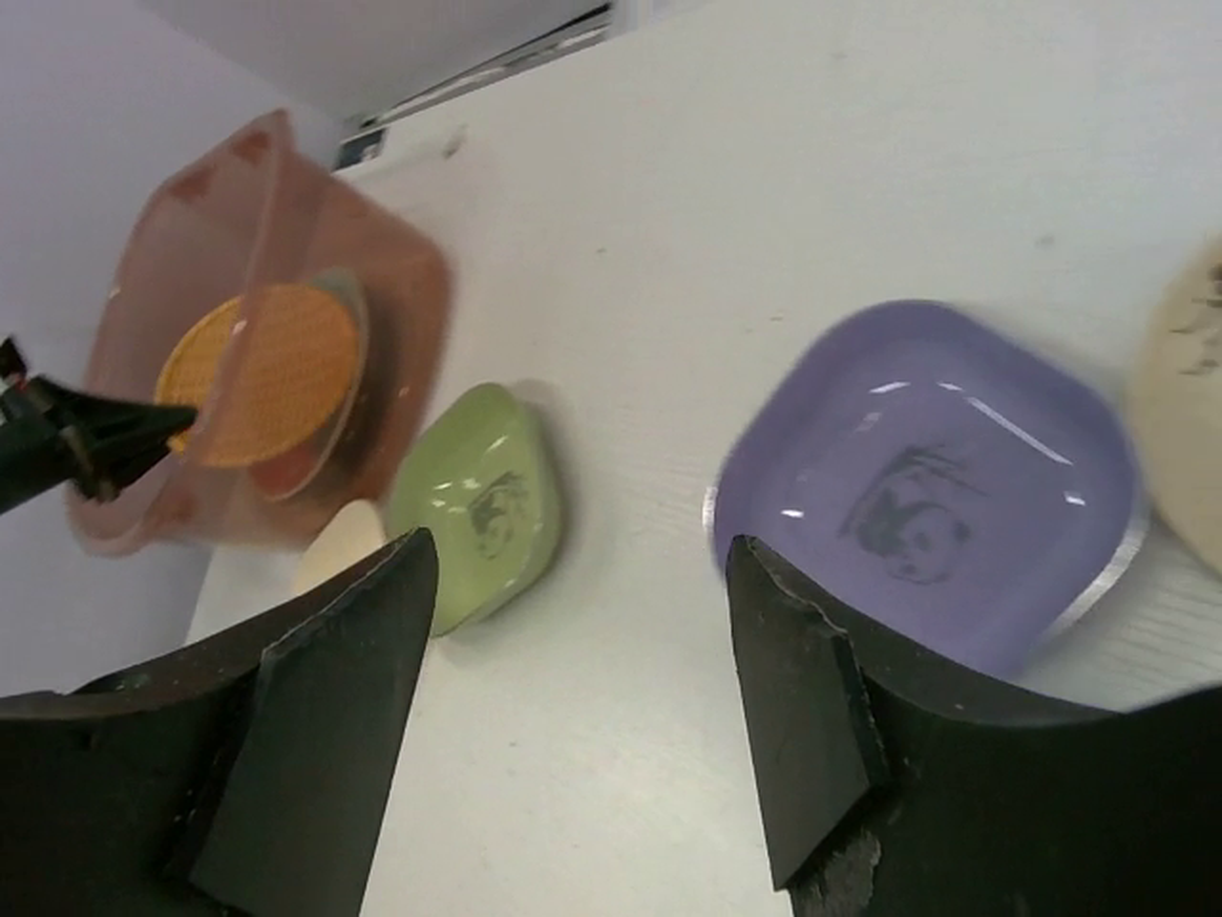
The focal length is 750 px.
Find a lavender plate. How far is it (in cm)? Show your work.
Pixel: (948, 482)
Edge pixels: (768, 403), (1116, 577)
Size in pixels = √((1116 - 768)² + (577 - 403)²) = 389 px
Physical size ≈ 14.5 cm
Depth = focal length × physical size / size in pixels = 750 × 14.5 / 389 = 28.0 cm
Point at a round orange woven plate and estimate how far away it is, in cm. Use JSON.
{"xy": [298, 362], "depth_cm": 51.8}
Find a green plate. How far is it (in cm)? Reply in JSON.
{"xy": [478, 482], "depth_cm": 50.9}
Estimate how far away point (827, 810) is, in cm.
8.4
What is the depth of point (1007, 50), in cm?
32.6
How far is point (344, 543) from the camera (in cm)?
57.1
